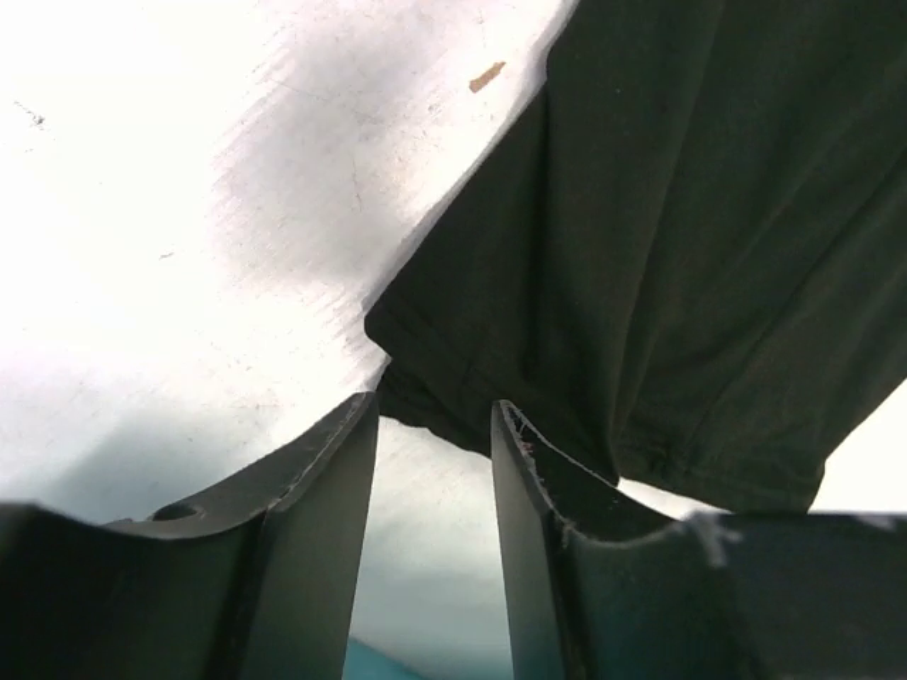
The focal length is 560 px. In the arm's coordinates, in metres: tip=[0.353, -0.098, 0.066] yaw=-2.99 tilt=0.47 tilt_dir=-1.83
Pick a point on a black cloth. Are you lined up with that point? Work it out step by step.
Black cloth: pixel (666, 269)
Going straight down, the gripper lands at: (410, 335)
Offset right in the picture ≈ 0.093 m
Offset up in the picture ≈ 0.017 m
Picture right, in the arm's axes = (cos(yaw), sin(yaw)) = (cos(-2.99), sin(-2.99)) = (-0.989, -0.151)
Picture up, in the arm's axes = (-sin(yaw), cos(yaw)) = (0.151, -0.989)
Move = offset right · picture right + offset up · picture up = 0.093 · (-0.989, -0.151) + 0.017 · (0.151, -0.989) = (-0.089, -0.031) m
Goal = tip + move = (0.353, -0.098) + (-0.089, -0.031) = (0.264, -0.129) m
Length of the move = √((-0.089)² + (-0.031)²) = 0.094 m
Lined up (within 0.02 m)? 0.094 ≥ 0.02, so no
